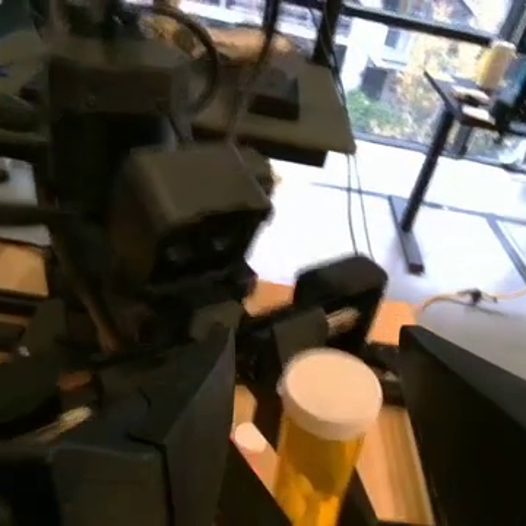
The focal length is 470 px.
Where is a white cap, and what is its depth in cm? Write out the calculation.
Pixel: (330, 386)
Opposite edges: (286, 371), (376, 416)
Size in pixels = √((376 − 286)² + (416 − 371)²) = 101 px
True size ≈ 2.6 cm
Distance = focal length × true size ÷ size in pixels = 470 × 2.6 ÷ 101 = 12.1 cm
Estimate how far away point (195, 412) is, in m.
0.070
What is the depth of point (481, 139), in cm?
349.2
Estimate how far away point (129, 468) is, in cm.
4.9
